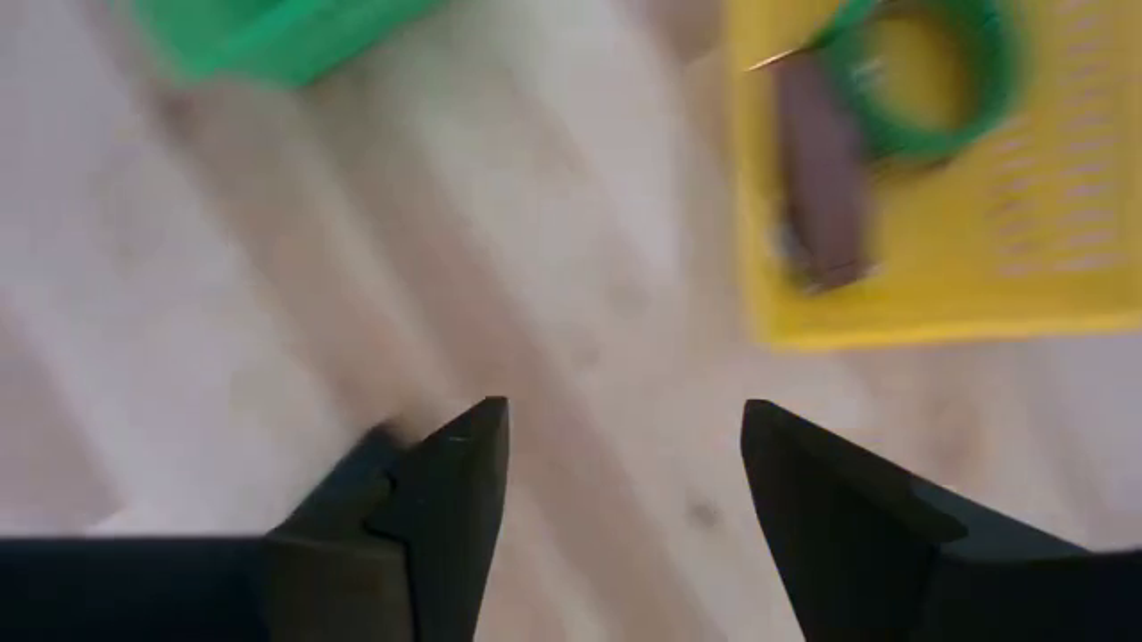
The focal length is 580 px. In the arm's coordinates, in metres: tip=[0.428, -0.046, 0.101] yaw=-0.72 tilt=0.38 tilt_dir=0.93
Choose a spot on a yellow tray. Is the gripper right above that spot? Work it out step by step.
Yellow tray: pixel (1009, 248)
Going straight down, the gripper lands at: (608, 375)
Error right in the image ≈ 0.142 m
Error up in the image ≈ 0.046 m
Image right, in the arm's axes = (cos(yaw), sin(yaw)) = (cos(-0.72), sin(-0.72)) = (0.752, -0.659)
Image up, in the arm's axes = (-sin(yaw), cos(yaw)) = (0.659, 0.752)
Move = error right × image right + error up × image up = 0.142 × (0.752, -0.659) + 0.046 × (0.659, 0.752) = (0.137, -0.059) m
Target = tip + move = (0.428, -0.046) + (0.137, -0.059) = (0.565, -0.105) m
Distance to move = √(0.137² + (-0.059)²) = 0.149 m
Lined up (within 0.02 m)? 0.149 ≥ 0.02, so no
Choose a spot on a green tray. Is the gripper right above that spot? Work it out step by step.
Green tray: pixel (279, 41)
Going straight down, the gripper lands at: (608, 375)
Error right in the image ≈ -0.106 m
Error up in the image ≈ 0.109 m
Image right, in the arm's axes = (cos(yaw), sin(yaw)) = (cos(-0.72), sin(-0.72)) = (0.752, -0.659)
Image up, in the arm's axes = (-sin(yaw), cos(yaw)) = (0.659, 0.752)
Move = error right × image right + error up × image up = -0.106 × (0.752, -0.659) + 0.109 × (0.659, 0.752) = (-0.008, 0.152) m
Target = tip + move = (0.428, -0.046) + (-0.008, 0.152) = (0.420, 0.106) m
Distance to move = √((-0.008)² + 0.152²) = 0.152 m
Lined up (within 0.02 m)? 0.152 ≥ 0.02, so no
